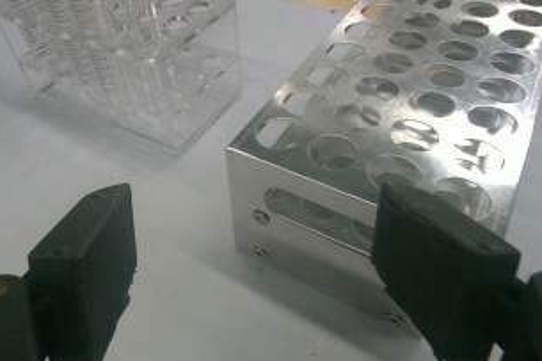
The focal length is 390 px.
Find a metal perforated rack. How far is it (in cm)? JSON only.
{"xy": [406, 104], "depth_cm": 16.3}
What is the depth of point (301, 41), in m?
0.339
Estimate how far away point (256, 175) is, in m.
0.157
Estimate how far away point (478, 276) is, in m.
0.070
